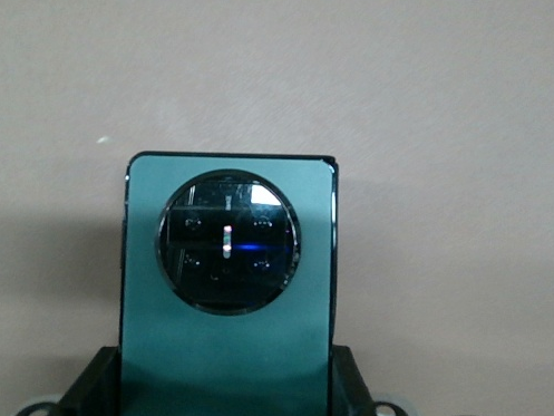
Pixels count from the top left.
[INFO] range to the green phone at <225, 328>: 135 mm
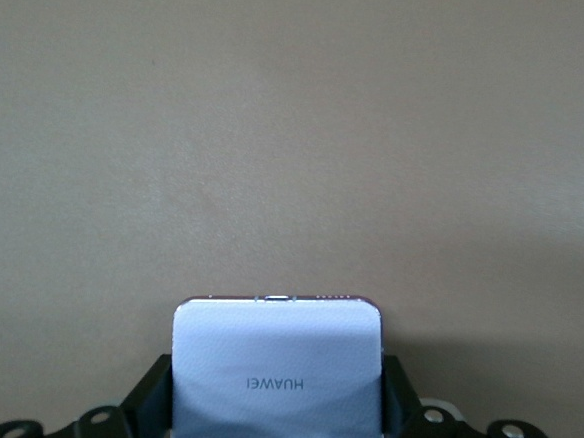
[INFO] range to the phone at <279, 347>: 133 mm
